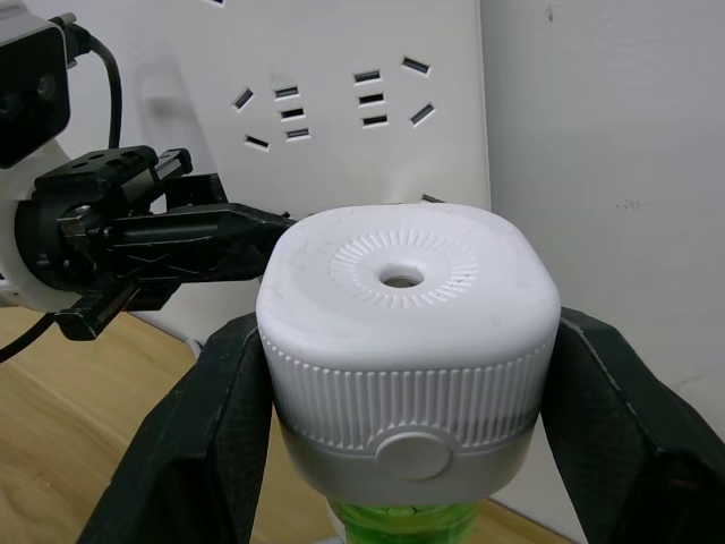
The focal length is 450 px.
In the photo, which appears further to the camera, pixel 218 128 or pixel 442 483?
pixel 218 128

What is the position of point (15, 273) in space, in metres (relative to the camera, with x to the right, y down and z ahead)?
(-0.129, 0.000, 0.161)

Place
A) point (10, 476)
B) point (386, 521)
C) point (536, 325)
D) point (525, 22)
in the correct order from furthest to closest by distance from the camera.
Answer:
point (10, 476) → point (525, 22) → point (386, 521) → point (536, 325)

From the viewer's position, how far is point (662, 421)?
0.060m

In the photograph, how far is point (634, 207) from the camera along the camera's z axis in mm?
153

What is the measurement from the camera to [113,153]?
0.175 meters

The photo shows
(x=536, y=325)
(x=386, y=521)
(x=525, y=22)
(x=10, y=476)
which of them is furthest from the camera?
(x=10, y=476)

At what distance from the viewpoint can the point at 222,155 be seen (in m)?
0.156

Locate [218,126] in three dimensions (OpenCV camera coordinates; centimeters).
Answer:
(-5.0, -5.0, 14.9)

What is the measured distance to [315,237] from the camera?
9.9cm

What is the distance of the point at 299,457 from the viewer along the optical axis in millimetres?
85

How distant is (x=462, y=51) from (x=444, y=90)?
0.011 meters

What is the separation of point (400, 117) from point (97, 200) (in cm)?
10.9

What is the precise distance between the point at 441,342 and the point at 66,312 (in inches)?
5.37

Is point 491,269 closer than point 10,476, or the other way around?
point 491,269

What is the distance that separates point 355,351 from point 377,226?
0.042 m

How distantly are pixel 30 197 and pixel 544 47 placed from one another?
189mm

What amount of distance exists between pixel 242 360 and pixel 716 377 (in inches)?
7.49

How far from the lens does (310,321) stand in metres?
0.073

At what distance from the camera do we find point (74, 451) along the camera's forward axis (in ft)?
1.150

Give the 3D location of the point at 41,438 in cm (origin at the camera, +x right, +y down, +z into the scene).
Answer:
(-26.8, 13.7, 36.1)

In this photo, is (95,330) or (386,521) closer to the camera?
(386,521)

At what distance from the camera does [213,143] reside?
0.153 metres
